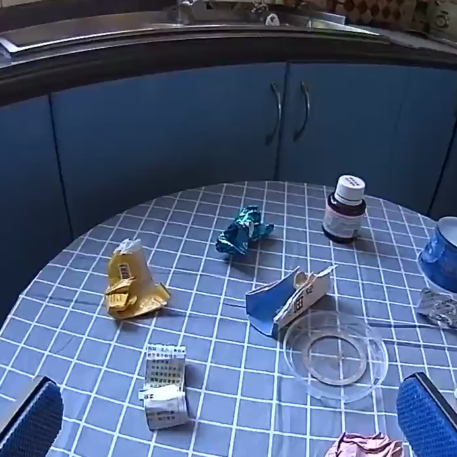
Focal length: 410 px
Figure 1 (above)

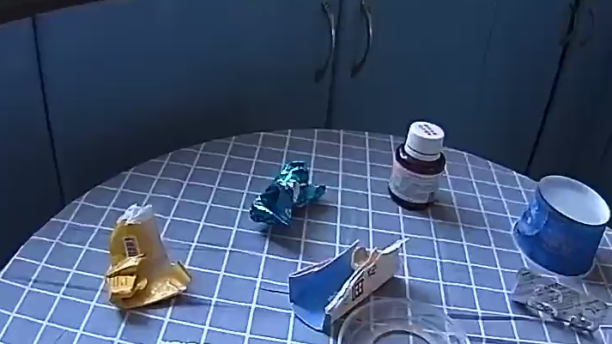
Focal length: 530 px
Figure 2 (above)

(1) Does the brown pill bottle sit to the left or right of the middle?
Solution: right
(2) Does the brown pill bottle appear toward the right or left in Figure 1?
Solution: right
